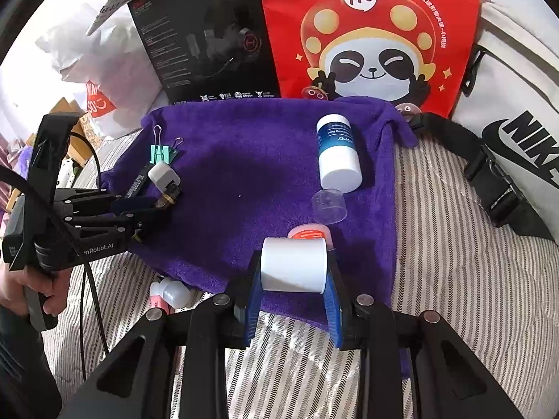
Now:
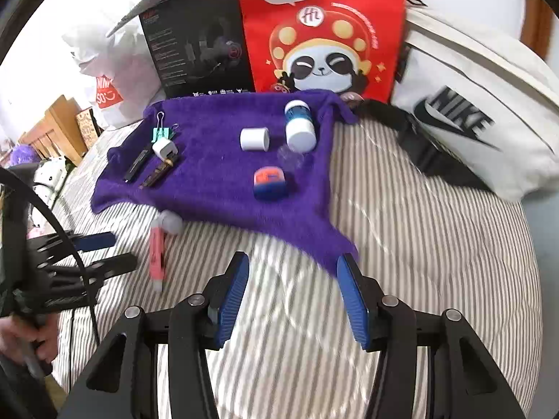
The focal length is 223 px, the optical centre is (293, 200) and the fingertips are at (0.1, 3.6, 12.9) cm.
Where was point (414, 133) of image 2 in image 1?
[490, 170]
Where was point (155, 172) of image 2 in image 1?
[153, 211]
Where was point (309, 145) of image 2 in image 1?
[353, 184]
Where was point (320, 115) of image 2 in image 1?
[372, 135]
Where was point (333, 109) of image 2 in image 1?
[392, 128]
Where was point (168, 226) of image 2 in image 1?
[172, 299]
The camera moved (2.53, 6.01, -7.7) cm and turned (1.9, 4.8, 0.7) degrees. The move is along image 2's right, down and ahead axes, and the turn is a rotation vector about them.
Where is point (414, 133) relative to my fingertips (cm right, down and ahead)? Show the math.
Match in image 1: (490, 170)
Lens distortion: too large to triangulate
Depth ≈ 24.8 cm
Right of the camera ≈ 15.7 cm
Down from the camera ≈ -8.7 cm
From the fingertips = (right, down, depth) - fingertips = (15.7, -8.7, 24.8) - (0.1, 3.6, 12.9) = (15.6, -12.3, 11.9) cm
Is that point where the fingertips would close? no
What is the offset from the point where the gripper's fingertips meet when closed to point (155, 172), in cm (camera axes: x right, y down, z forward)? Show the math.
Match in image 1: (153, 211)
Lens distortion: too large to triangulate
Depth ≈ 26.8 cm
Right of the camera ≈ -19.4 cm
Down from the camera ≈ -4.0 cm
From the fingertips = (right, down, depth) - fingertips = (-19.4, -4.0, 26.8) - (0.1, 3.6, 12.9) = (-19.5, -7.6, 13.9) cm
Is that point where the fingertips would close? no
